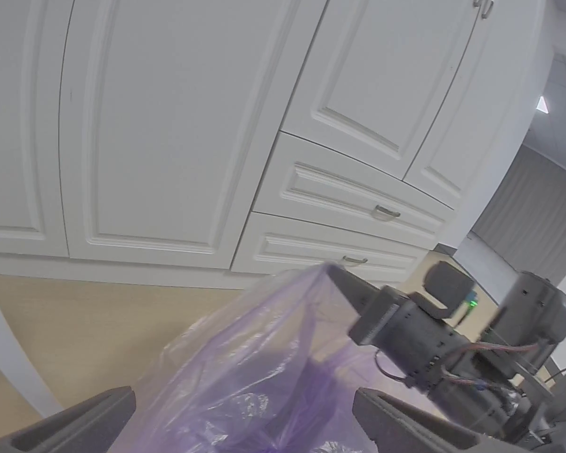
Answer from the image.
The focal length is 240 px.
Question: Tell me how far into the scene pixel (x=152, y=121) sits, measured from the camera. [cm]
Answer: 37.9

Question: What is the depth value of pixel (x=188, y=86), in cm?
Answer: 37.5

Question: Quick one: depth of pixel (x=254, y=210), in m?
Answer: 0.555

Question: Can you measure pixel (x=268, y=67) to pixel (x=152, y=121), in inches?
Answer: 8.8

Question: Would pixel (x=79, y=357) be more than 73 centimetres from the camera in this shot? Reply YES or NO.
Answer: NO

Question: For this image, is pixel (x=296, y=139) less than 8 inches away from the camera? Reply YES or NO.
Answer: NO

